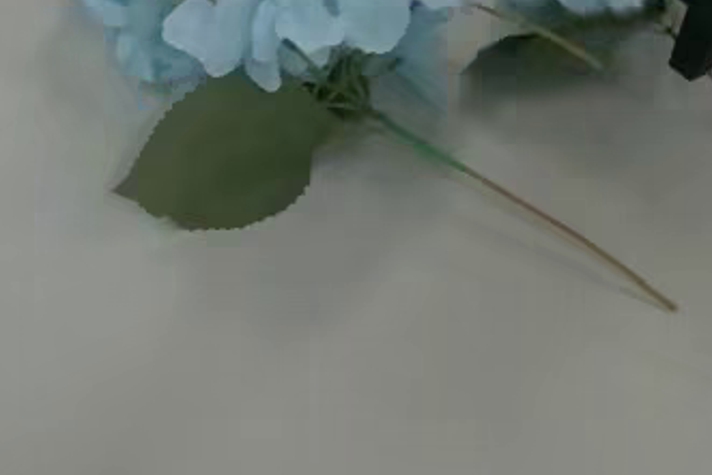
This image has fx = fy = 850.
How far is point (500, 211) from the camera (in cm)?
46.4
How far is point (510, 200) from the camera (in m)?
0.470
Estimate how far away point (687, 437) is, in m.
0.412
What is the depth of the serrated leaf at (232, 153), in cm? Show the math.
True size ≈ 8.0 cm
Edges: (185, 228), (271, 92)
Size in pixels = √((271 - 185)² + (228 - 92)²) = 161 px
Distance from the camera = focal length × true size / size in pixels = 850 × 8.0 / 161 = 42.2 cm
